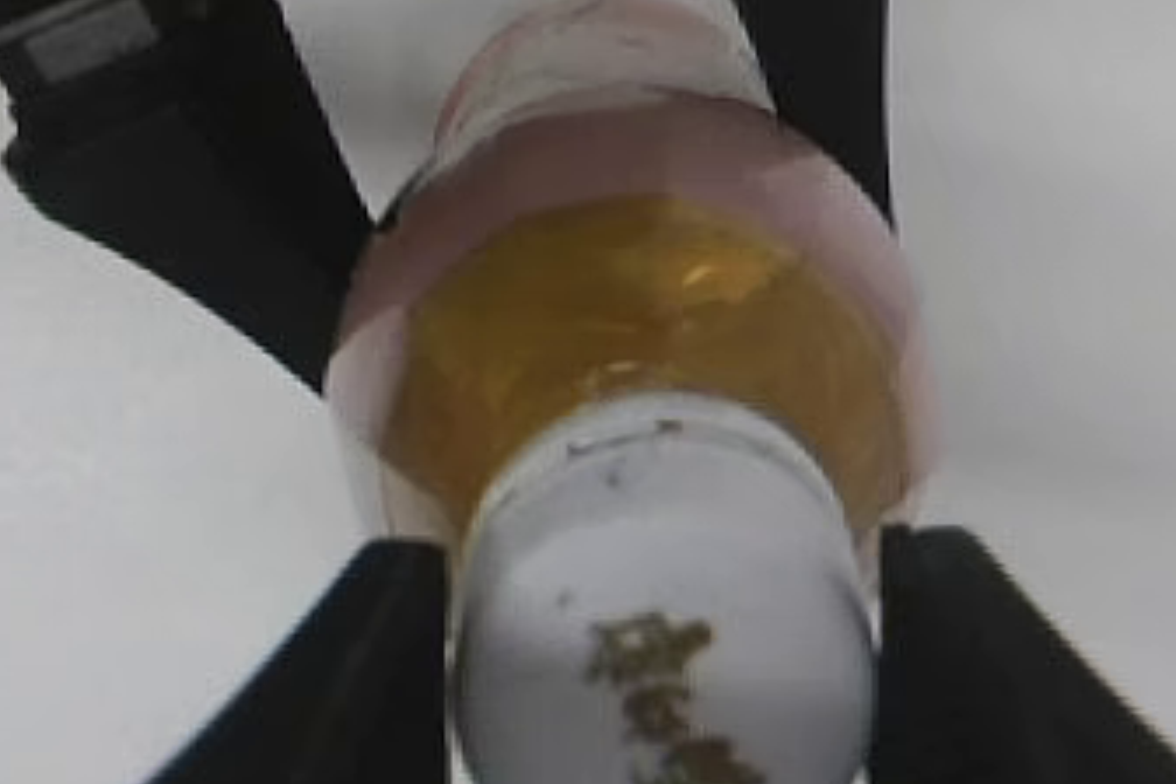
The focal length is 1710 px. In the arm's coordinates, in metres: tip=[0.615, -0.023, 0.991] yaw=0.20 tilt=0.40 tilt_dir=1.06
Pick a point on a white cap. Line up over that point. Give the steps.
White cap: at (666, 687)
Spot straight below the gripper: (674, 657)
Gap right in the image: about -0.003 m
Gap up in the image: about 0.001 m
Image right, in the arm's axes = (cos(yaw), sin(yaw)) = (cos(0.20), sin(0.20)) = (0.980, 0.199)
Image up, in the arm's axes = (-sin(yaw), cos(yaw)) = (-0.199, 0.980)
Move = gap right * image right + gap up * image up = -0.003 * (0.980, 0.199) + 0.001 * (-0.199, 0.980) = (-0.003, 0.000) m
New position = tip + move = (0.615, -0.023) + (-0.003, 0.000) = (0.612, -0.023) m
Distance to move = sqrt((-0.003)^2 + 0.000^2) = 0.003 m
Lined up to begin with (within 0.02 m)? 0.003 < 0.02, so yes
